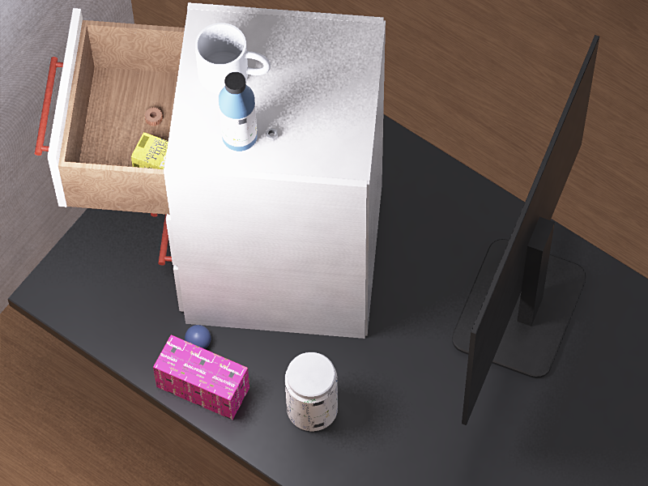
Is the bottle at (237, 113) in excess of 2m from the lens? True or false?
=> true
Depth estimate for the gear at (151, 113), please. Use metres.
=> 3.76
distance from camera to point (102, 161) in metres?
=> 3.73
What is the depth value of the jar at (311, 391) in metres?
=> 3.78
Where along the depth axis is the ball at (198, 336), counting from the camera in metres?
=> 3.93
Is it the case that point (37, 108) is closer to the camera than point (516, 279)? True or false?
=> false
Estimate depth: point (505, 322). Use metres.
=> 3.81
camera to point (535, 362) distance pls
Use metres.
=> 3.94
